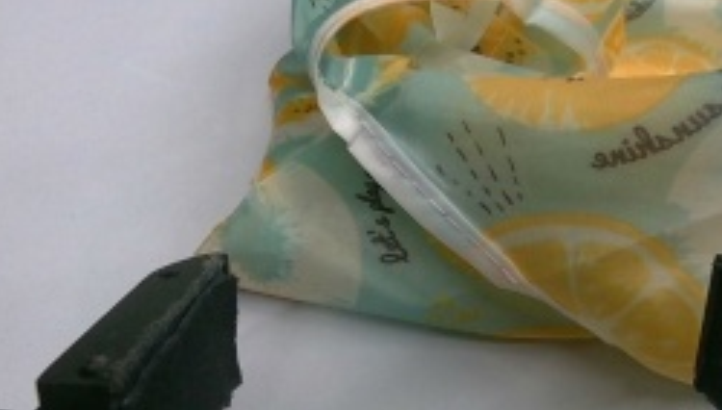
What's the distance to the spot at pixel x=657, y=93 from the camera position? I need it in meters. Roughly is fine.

0.10 meters.

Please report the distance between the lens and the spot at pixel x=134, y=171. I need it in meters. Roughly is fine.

0.19 meters.

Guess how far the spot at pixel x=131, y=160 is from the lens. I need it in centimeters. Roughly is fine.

20 centimeters.

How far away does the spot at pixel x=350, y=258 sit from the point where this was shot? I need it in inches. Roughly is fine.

5 inches.

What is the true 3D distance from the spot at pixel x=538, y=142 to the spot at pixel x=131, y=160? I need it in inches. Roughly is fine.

5 inches.

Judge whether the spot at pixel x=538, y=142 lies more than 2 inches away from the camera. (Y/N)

Y.

